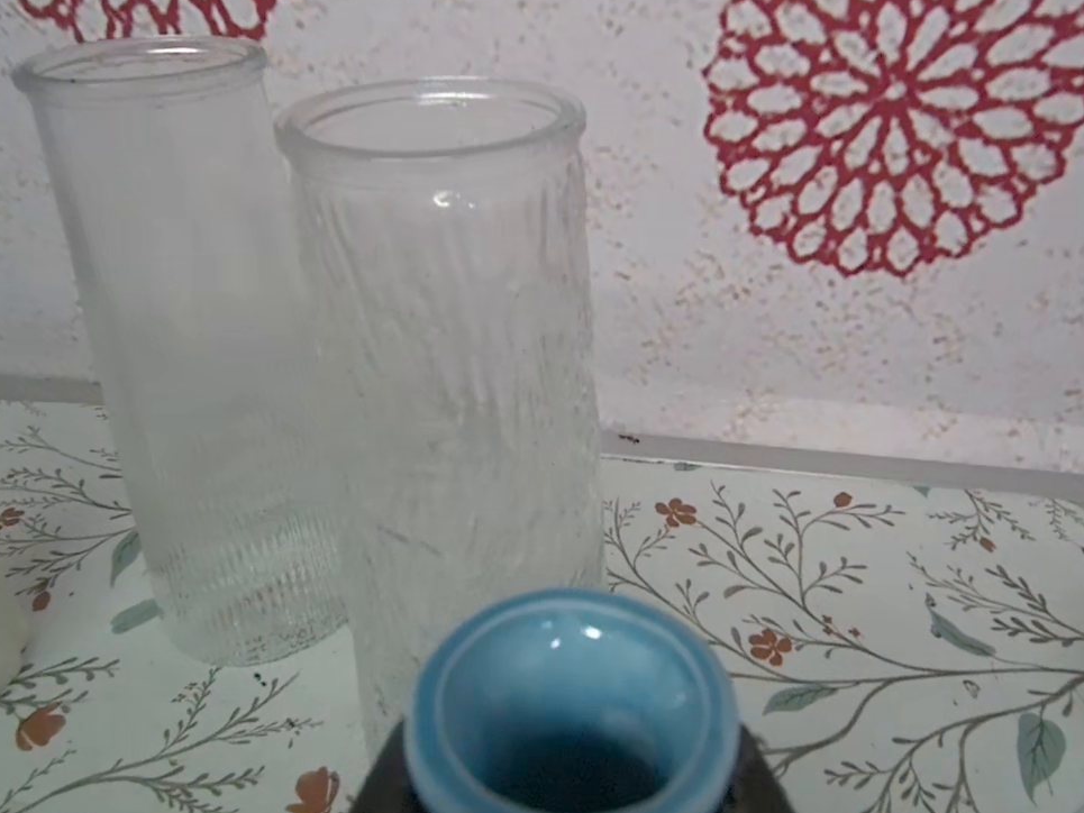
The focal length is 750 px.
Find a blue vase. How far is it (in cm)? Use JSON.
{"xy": [577, 674], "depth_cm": 9.5}
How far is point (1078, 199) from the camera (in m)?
0.357
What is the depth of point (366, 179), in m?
0.146
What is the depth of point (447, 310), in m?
0.167
